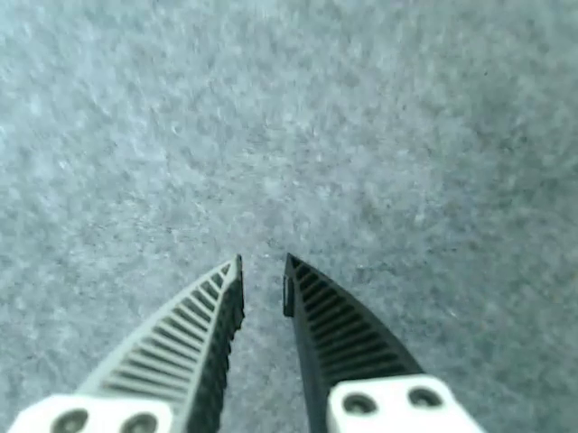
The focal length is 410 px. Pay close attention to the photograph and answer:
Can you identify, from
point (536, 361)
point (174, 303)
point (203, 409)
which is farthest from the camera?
point (536, 361)

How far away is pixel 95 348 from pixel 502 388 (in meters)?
0.141

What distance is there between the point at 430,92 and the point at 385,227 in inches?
1.98

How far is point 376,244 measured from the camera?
0.463ft

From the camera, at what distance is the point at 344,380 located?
0.083 metres

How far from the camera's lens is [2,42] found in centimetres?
14.3

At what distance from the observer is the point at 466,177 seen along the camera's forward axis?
0.467 ft

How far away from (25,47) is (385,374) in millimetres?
157

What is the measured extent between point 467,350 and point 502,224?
45mm

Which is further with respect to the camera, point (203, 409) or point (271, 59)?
point (271, 59)

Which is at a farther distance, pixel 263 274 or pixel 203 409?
pixel 263 274

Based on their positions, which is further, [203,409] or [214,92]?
[214,92]

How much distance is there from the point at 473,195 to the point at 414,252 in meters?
0.029

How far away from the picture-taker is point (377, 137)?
14.3 centimetres

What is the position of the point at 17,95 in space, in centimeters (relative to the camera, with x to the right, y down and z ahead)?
(-9.5, -4.4, 14.3)

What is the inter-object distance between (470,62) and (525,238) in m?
0.064

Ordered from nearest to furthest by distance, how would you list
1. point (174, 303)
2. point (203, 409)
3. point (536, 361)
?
point (203, 409), point (174, 303), point (536, 361)

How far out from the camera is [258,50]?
0.465ft

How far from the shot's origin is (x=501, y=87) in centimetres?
14.4

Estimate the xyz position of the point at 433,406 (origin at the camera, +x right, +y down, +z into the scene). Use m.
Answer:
(0.026, 0.033, 0.073)

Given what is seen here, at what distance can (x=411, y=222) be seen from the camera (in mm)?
142

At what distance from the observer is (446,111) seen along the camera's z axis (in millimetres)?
143

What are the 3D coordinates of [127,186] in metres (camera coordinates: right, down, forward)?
(-0.056, -0.012, 0.142)
